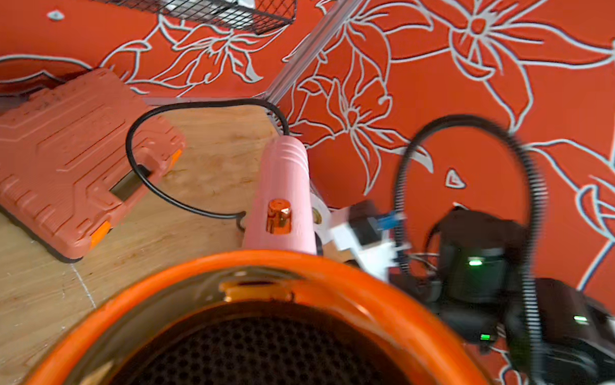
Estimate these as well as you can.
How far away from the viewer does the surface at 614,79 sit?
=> around 62.1 centimetres
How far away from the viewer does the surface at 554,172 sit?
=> around 68.6 centimetres
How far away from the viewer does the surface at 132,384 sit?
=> around 6.3 centimetres
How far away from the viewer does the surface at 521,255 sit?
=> around 33.3 centimetres
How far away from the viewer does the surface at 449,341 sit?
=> around 7.1 centimetres
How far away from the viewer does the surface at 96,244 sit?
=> around 43.7 centimetres
